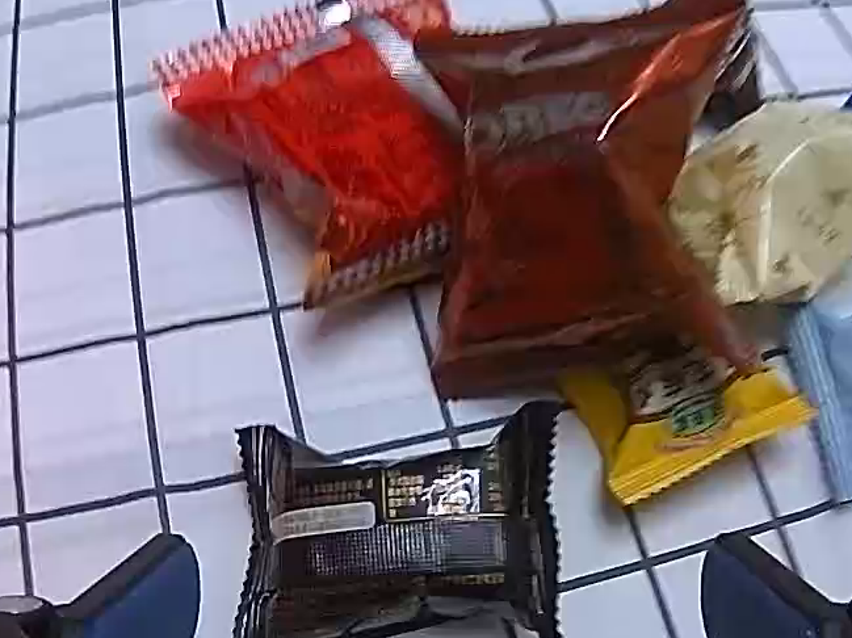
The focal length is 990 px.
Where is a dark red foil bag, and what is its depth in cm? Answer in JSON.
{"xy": [565, 191], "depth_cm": 21.5}
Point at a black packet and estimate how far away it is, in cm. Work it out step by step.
Position in the image: (395, 528)
Opposite edges: (250, 545), (555, 520)
Span in pixels = √((555 - 250)² + (545 - 520)²) = 306 px
Physical span ≈ 7.1 cm
Depth = focal length × physical span / span in pixels = 990 × 7.1 / 306 = 23.0 cm
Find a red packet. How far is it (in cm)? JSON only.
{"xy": [317, 124], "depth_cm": 26.0}
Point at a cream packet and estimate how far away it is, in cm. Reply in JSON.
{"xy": [805, 194], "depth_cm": 24.3}
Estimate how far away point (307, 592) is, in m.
0.211
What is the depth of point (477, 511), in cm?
21.3
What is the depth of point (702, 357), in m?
0.243
